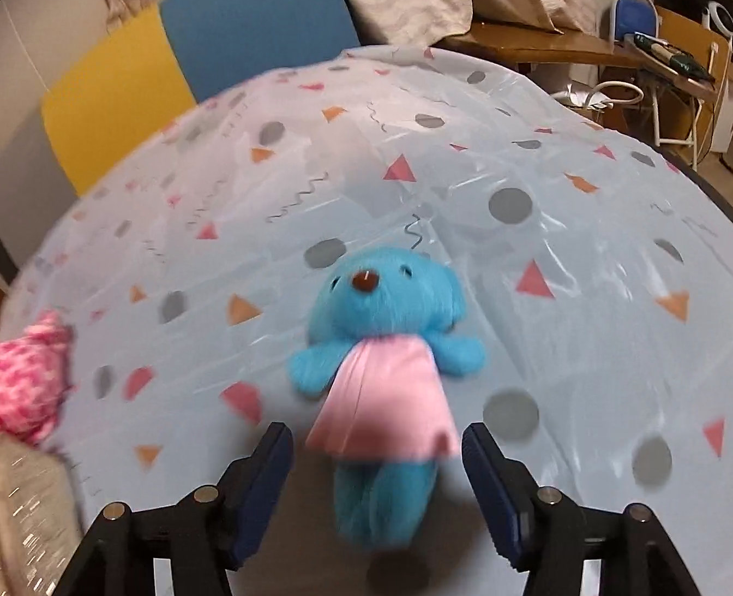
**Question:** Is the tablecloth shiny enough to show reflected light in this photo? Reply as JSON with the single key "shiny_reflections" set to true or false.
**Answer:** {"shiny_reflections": true}

**Question:** Quick one: the point at (x=414, y=235) nearer the lens than the point at (x=402, y=533)?
**Answer:** Nope

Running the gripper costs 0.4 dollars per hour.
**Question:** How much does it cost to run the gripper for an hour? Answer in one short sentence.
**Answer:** Running the gripper costs 0.4 dollars per hour.

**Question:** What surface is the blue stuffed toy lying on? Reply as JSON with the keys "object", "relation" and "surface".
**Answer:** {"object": "blue stuffed toy", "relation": "on", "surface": "patterned plastic tablecloth"}

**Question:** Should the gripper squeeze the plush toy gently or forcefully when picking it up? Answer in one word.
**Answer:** Gently

**Question:** What is the distance between the camera and the pink dress at (x=384, y=361)? Answer in m. Reply in plain English.
**Answer:** The pink dress at (x=384, y=361) has a depth from the camera of 0.141 meters.

